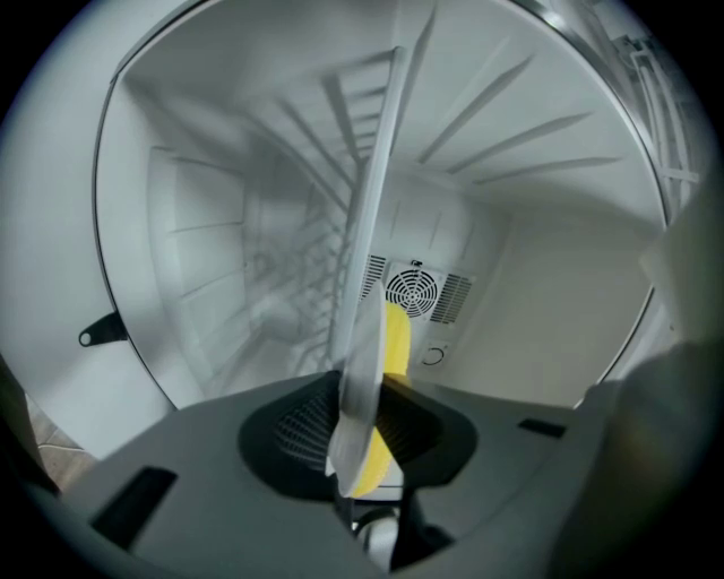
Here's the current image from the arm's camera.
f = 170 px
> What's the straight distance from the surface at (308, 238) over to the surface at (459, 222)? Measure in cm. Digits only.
22
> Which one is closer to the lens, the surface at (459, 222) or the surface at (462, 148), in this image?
surface at (462, 148)
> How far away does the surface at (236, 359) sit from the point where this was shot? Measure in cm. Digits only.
23
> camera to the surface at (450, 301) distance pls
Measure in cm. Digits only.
27
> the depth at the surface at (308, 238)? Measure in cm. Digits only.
24
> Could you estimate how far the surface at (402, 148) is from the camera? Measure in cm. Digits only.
15
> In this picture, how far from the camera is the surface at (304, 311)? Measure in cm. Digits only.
29
